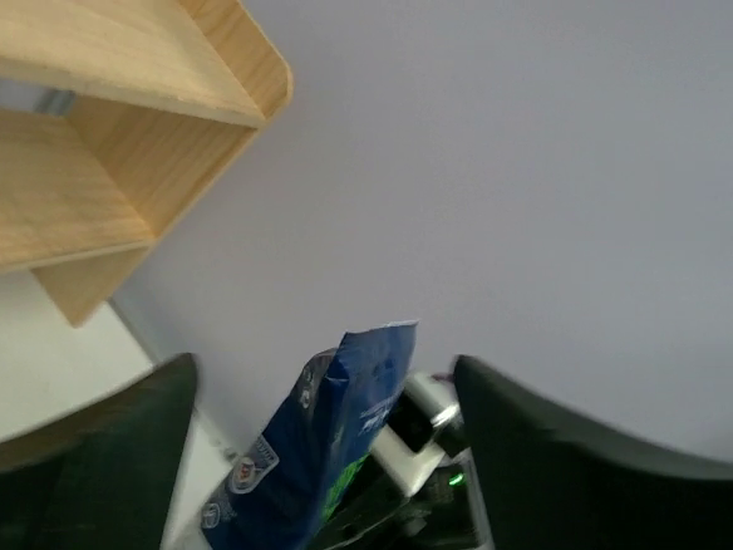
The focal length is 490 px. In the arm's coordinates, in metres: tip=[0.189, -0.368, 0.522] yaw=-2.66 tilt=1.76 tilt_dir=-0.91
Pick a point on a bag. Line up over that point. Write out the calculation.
Bag: at (271, 505)
Going straight down, the gripper lands at: (329, 369)
Error right in the image ~ 0.007 m (measured in the arm's xy plane; from this camera angle, the point appears left of the landing spot)
Error up in the image ~ -0.028 m
Image right, in the arm's axes = (cos(yaw), sin(yaw)) = (cos(-2.66), sin(-2.66)) = (-0.886, -0.463)
Image up, in the arm's axes = (-sin(yaw), cos(yaw)) = (0.463, -0.886)
Move = error right * image right + error up * image up = 0.007 * (-0.886, -0.463) + (-0.028) * (0.463, -0.886) = (-0.019, 0.022) m
Target = tip + move = (0.189, -0.368) + (-0.019, 0.022) = (0.170, -0.346) m
Distance to move = sqrt((-0.019)**2 + 0.022**2) = 0.029 m
Lined up before moving (within 0.02 m)? 0.029 >= 0.02, so no
